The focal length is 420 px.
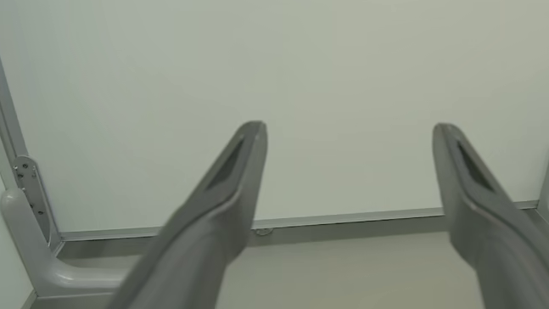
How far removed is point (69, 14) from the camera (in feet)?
2.031

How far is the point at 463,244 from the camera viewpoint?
0.272ft

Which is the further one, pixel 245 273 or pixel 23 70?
pixel 245 273

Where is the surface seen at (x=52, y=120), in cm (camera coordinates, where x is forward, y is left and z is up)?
(70.1, 34.5, 5.6)

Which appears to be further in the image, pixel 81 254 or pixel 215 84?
pixel 81 254

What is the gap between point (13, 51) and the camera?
646 mm

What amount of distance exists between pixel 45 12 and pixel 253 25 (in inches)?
11.49

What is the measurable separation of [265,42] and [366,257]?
17.87 inches

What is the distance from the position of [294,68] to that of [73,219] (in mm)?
476

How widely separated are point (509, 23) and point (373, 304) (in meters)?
0.527

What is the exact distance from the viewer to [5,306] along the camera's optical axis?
0.631 metres

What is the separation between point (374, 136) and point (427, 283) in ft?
0.934

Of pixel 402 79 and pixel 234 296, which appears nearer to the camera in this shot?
pixel 402 79

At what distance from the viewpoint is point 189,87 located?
67.7 centimetres

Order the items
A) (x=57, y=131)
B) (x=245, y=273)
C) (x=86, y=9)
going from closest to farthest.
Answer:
(x=86, y=9), (x=57, y=131), (x=245, y=273)

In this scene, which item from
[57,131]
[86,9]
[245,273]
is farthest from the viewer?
[245,273]

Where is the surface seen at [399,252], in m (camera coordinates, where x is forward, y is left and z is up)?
(0.814, -0.247, -0.194)

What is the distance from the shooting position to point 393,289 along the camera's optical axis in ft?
2.432

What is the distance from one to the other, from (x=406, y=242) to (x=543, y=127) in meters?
0.349

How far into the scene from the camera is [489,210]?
0.074 meters

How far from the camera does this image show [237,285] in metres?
0.783

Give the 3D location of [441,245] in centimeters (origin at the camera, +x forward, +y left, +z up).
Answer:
(81.9, -33.8, -18.6)

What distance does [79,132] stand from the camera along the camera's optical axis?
0.714 m
